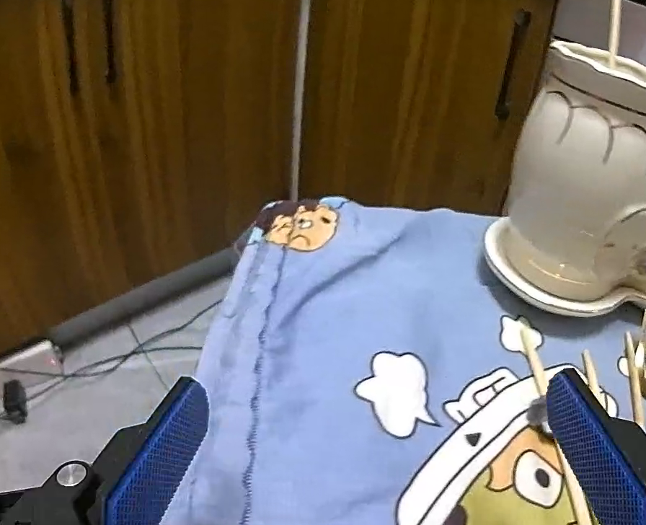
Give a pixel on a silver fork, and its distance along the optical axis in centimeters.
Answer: No silver fork visible
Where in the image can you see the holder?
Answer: x=617, y=186
